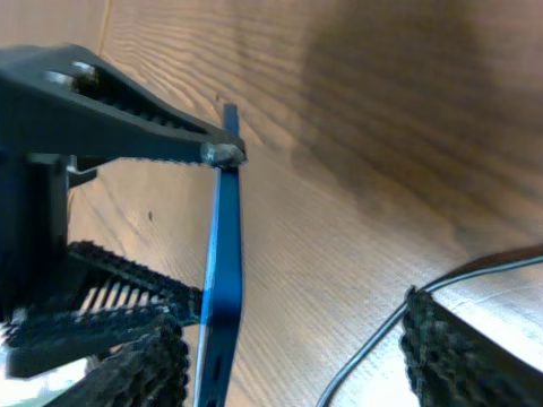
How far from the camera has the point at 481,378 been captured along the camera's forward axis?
0.07 m

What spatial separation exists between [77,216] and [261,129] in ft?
1.98

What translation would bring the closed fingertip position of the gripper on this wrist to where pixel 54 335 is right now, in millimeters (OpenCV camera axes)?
(-87, 17, 50)

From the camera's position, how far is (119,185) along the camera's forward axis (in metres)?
0.57

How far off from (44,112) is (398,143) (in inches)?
6.59

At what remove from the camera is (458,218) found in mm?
174

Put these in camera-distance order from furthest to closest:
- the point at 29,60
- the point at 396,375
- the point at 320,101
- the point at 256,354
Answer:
1. the point at 256,354
2. the point at 320,101
3. the point at 396,375
4. the point at 29,60

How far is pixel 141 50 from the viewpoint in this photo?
0.54 meters

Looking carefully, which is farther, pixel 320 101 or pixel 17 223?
pixel 320 101

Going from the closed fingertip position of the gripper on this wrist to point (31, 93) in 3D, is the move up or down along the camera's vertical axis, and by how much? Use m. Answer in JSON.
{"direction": "up", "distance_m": 0.063}

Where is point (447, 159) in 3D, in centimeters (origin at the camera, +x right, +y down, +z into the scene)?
(8.8, -2.2, 18.0)

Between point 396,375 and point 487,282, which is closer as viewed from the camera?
point 487,282

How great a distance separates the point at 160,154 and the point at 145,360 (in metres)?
0.07

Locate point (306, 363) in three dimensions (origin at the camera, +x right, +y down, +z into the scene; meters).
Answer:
(0.023, 0.106, 0.243)

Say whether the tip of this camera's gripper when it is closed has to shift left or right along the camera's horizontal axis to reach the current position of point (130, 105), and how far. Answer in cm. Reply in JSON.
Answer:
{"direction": "left", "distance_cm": 5.6}

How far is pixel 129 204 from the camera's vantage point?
20.80 inches

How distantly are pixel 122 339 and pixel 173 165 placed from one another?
0.30 meters

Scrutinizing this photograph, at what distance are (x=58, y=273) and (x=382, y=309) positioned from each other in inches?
6.53

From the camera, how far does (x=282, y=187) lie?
275 mm

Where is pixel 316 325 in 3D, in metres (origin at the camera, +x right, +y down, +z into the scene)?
(0.029, 0.079, 0.239)

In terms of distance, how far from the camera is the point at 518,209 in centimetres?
15.4

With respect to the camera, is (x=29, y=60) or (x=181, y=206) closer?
(x=29, y=60)

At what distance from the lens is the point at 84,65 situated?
131 millimetres

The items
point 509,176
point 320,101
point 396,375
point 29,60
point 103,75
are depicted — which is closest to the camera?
point 29,60

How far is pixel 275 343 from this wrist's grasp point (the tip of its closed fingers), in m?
0.18

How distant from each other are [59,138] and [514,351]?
0.616 ft

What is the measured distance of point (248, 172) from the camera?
0.31 meters
